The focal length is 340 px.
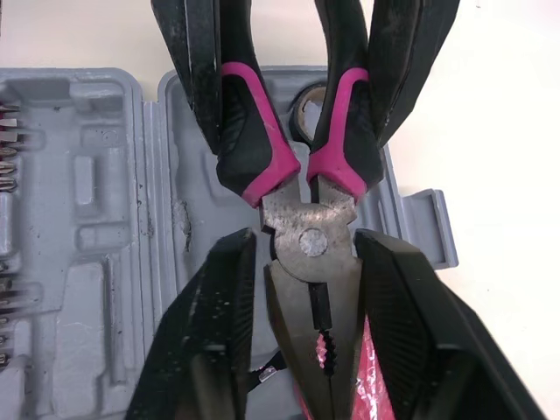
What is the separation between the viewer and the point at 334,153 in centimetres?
9.0

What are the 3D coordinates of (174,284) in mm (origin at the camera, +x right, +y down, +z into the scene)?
(-47, 32, 153)

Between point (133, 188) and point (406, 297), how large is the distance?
0.429 ft

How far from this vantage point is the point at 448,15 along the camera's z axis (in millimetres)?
81

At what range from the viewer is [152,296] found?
0.490ft

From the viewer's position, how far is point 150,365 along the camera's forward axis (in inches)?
2.27

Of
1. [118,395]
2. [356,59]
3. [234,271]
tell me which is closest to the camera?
[234,271]

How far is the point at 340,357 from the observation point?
3.19 inches

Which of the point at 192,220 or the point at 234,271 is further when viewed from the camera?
the point at 192,220

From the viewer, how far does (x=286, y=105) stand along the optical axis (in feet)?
0.623

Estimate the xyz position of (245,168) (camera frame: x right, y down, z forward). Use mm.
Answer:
(-9, -12, 88)

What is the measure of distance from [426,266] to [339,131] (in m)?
0.042

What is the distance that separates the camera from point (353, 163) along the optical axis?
0.296 feet

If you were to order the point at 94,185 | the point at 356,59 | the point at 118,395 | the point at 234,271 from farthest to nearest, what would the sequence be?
the point at 94,185, the point at 118,395, the point at 356,59, the point at 234,271

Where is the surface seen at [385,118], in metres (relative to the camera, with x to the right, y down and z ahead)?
(0.030, -0.027, 0.094)

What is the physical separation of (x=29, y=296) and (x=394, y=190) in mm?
181

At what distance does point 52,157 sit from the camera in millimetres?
166

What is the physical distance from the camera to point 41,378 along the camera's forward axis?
0.461 feet

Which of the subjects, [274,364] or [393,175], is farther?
[393,175]

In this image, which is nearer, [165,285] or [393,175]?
[165,285]

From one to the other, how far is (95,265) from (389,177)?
15.0cm

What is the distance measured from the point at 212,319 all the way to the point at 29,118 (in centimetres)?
16.9

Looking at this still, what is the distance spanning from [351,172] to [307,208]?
15mm
